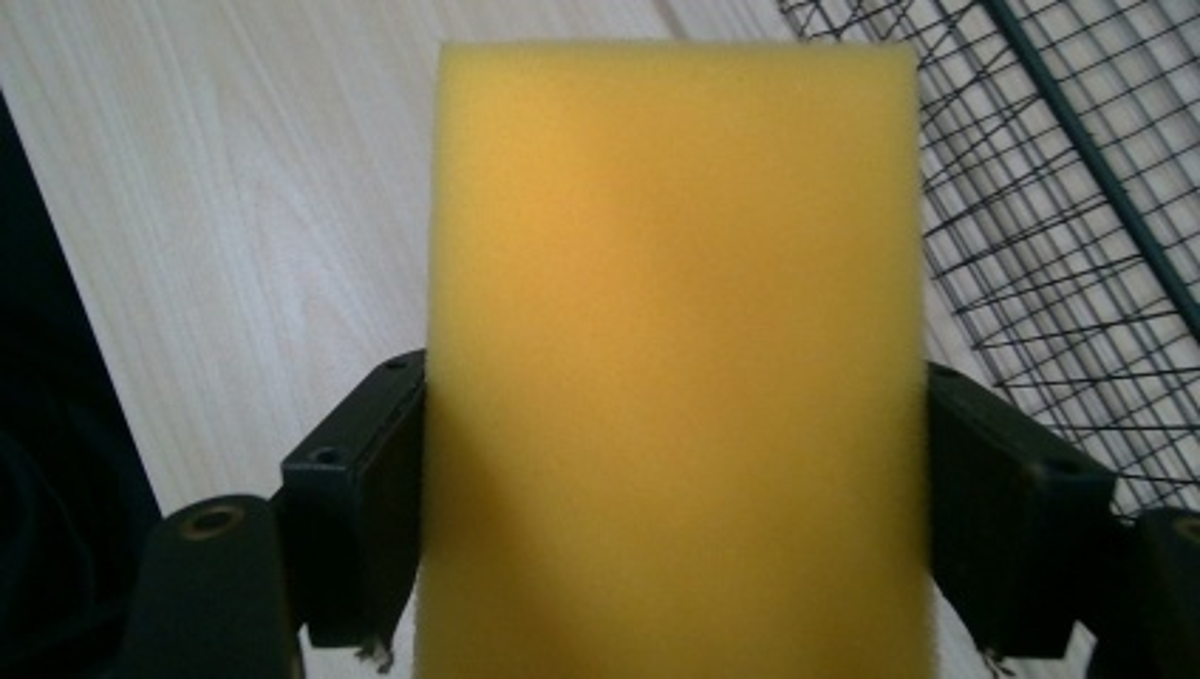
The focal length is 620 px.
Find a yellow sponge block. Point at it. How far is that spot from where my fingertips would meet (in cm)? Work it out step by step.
Where the fingertips would meet: pixel (647, 375), depth ≈ 11.2 cm
Yellow sponge block: pixel (680, 372), depth ≈ 7.8 cm
Ahead = object depth − fingertip depth = 7.8 − 11.2 = -3.4 cm
Right of the fingertips ≈ 0.2 cm
Down from the fingertips ≈ -0.2 cm
Straight-line distance = √(ahead² + right² + down²) = √((-3.4)² + 0.2² + (-0.2)²) = 3.4 cm
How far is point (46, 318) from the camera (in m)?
0.26
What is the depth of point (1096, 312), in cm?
19.8
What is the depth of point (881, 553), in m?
0.08
